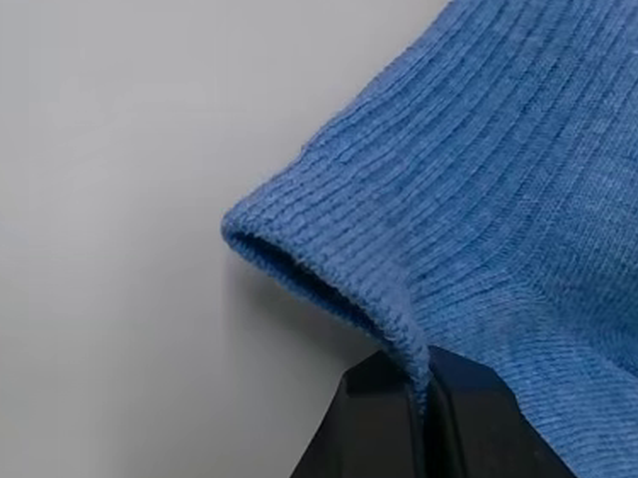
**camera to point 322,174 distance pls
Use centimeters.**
About 9.3 centimeters

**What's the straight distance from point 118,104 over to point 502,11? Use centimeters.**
About 6.1 centimeters

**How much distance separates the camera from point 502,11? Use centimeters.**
About 10.7 centimeters

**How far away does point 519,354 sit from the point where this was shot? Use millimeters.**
About 101 millimeters

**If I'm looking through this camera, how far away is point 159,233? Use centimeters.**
About 9.5 centimeters

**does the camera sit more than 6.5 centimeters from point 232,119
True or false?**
True

